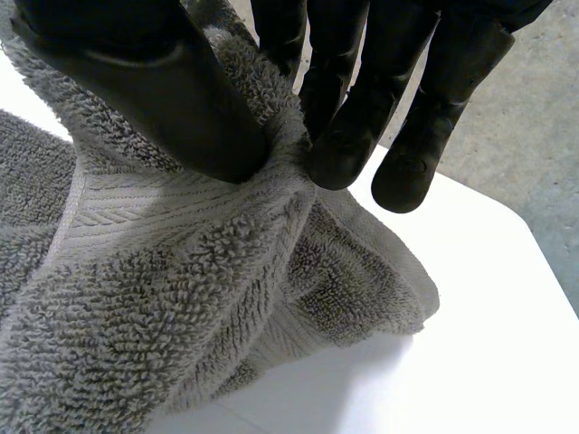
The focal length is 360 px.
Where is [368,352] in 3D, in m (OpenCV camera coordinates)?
(0.053, 0.088, 0.227)

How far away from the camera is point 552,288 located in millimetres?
404

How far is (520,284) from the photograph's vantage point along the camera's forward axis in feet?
1.26

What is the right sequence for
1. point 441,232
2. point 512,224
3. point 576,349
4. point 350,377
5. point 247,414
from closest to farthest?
1. point 247,414
2. point 350,377
3. point 576,349
4. point 441,232
5. point 512,224

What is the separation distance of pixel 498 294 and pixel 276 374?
0.26 meters

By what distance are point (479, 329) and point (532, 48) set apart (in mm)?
441

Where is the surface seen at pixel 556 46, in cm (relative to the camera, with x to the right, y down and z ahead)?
(38.0, -23.5, 49.6)

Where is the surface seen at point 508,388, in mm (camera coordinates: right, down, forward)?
(160, 125, 253)

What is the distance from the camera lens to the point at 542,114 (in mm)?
536

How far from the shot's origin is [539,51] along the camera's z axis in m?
0.50

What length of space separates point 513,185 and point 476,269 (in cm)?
30.7

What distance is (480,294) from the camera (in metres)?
0.34

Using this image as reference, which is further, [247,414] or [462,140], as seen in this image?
[462,140]

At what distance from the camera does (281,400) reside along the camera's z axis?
0.602ft

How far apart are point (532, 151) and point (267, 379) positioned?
579 millimetres

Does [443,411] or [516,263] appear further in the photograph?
[516,263]

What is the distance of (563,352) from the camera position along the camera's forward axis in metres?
0.32

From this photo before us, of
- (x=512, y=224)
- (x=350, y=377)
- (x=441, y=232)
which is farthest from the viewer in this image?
(x=512, y=224)

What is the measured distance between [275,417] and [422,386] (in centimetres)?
10.3

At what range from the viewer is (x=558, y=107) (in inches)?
20.69

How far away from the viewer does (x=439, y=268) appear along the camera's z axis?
34.3cm

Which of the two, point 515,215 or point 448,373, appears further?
point 515,215

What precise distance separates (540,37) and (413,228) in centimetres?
35.7
